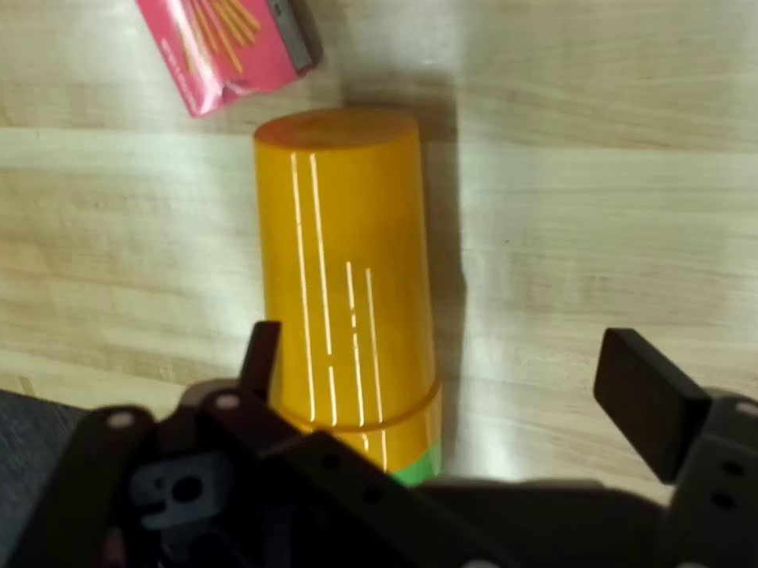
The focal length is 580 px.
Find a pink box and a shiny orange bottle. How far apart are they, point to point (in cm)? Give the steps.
Pink box: pixel (233, 48), depth ≈ 24.3 cm
Shiny orange bottle: pixel (339, 156), depth ≈ 20.5 cm
Gap in the image plane ≈ 7.0 cm
Depth gap = 24.3 − 20.5 = 3.8 cm
Total distance = √(gap in the image plane² + depth gap²) = √(7.0² + 3.8²) = 8.0 cm
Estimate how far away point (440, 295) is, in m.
0.304
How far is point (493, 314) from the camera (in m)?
0.298
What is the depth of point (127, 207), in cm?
34.9
